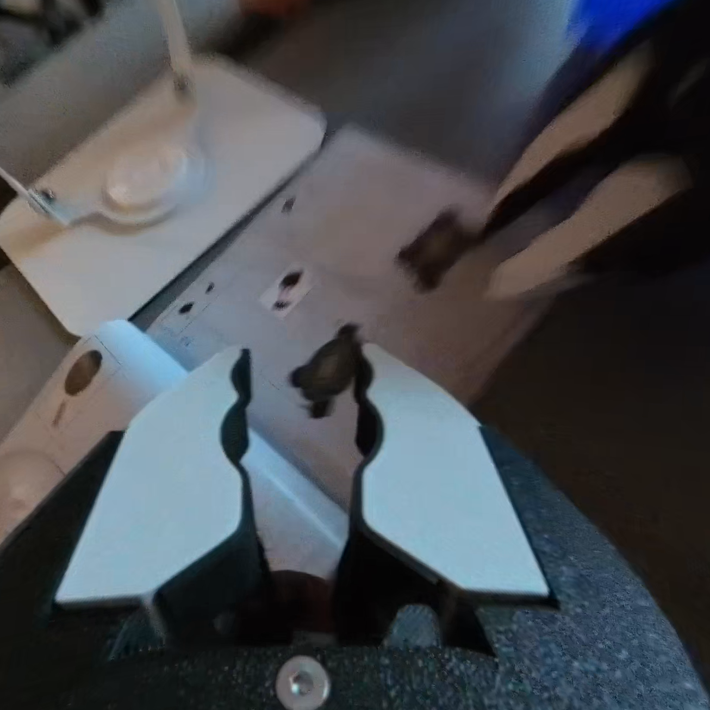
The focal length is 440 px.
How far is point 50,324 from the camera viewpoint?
10.39 inches

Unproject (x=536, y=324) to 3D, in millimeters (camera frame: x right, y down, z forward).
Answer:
(87, -14, 230)

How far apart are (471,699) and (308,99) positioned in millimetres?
355

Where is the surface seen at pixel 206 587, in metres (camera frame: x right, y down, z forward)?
(-0.023, 0.036, 0.064)

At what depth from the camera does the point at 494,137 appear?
0.937 feet

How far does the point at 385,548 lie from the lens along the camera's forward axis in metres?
0.068

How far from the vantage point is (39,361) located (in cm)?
25.3

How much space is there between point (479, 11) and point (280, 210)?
20.8cm

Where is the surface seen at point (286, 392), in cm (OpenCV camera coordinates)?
(-3.8, 2.0, 22.7)

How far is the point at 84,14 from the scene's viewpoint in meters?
1.688

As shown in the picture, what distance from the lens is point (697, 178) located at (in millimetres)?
155

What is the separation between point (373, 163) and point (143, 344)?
0.181 m

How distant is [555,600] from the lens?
6.4 cm

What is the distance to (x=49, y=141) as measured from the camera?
0.342m

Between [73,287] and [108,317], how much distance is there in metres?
0.041

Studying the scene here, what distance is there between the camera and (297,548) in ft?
0.633

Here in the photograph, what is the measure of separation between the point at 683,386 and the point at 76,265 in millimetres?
346
